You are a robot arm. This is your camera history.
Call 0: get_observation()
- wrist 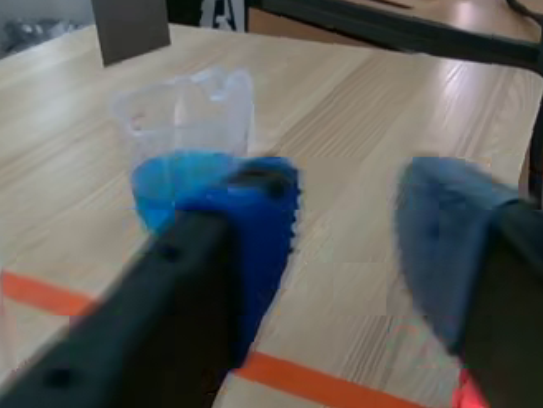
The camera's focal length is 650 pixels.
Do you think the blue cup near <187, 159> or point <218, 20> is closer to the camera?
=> The blue cup near <187, 159>
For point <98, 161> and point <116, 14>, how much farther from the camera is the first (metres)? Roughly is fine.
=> 0.22 m
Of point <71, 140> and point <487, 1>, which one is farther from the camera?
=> Point <487, 1>
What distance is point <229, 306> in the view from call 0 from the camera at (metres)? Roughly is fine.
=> 0.12 m
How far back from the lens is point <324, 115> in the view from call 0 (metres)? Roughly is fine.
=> 0.62 m
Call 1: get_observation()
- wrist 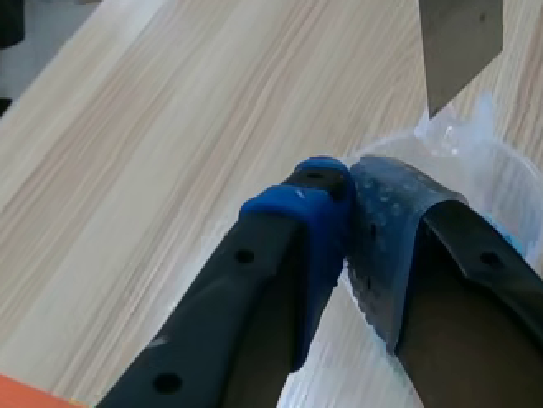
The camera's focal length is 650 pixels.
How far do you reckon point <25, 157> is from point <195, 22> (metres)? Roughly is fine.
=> 0.18 m
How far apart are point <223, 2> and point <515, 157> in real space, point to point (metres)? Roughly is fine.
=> 0.37 m
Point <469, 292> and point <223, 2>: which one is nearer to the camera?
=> Point <469, 292>
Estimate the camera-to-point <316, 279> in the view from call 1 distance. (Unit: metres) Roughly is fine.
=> 0.10 m
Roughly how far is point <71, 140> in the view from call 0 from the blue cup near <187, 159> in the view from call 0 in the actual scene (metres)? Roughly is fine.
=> 0.21 m
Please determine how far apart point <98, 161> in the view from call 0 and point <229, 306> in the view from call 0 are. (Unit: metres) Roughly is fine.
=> 0.44 m
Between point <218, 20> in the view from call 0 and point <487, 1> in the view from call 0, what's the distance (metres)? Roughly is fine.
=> 1.97 m
